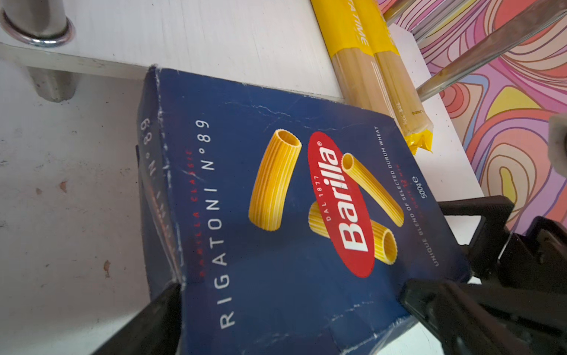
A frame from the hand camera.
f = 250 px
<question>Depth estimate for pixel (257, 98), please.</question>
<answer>0.155 m.</answer>
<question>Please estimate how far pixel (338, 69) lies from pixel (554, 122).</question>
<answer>0.222 m.</answer>
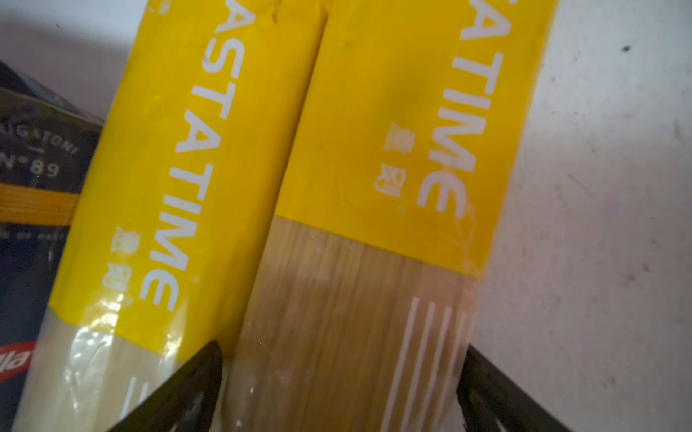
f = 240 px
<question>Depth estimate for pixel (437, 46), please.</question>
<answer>0.080 m.</answer>
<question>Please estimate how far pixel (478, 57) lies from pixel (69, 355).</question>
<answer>0.179 m.</answer>
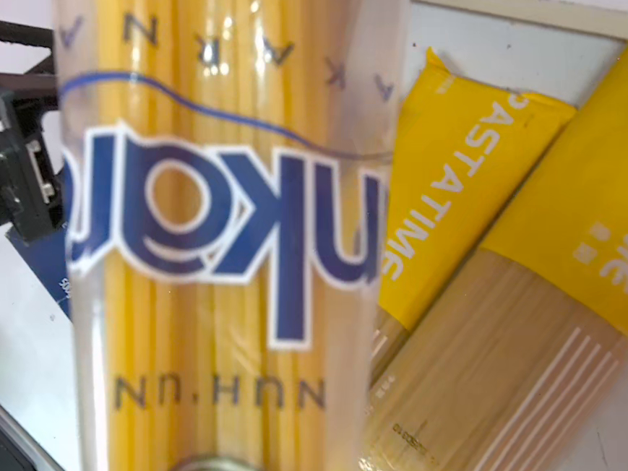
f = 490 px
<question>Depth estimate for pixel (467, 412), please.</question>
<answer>0.260 m.</answer>
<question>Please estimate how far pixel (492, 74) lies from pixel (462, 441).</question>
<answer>0.216 m.</answer>
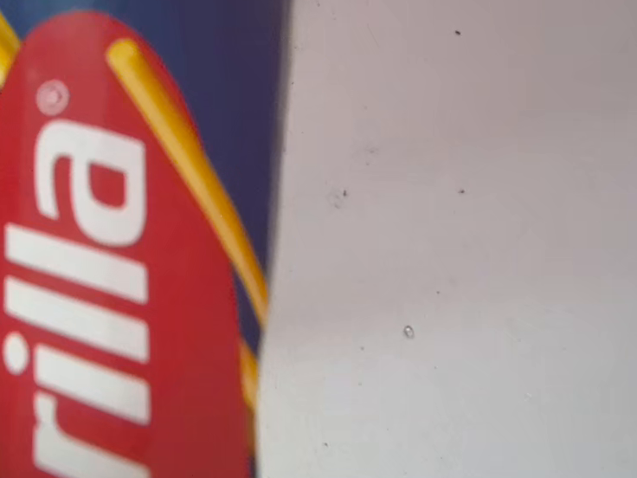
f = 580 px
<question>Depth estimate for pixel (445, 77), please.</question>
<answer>0.354 m.</answer>
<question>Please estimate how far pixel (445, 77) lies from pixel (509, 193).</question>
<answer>0.065 m.</answer>
